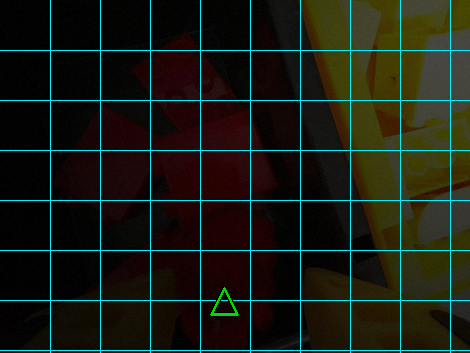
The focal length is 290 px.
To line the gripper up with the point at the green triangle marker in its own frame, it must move 7 mm down.
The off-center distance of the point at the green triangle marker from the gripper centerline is 5 mm to the left.
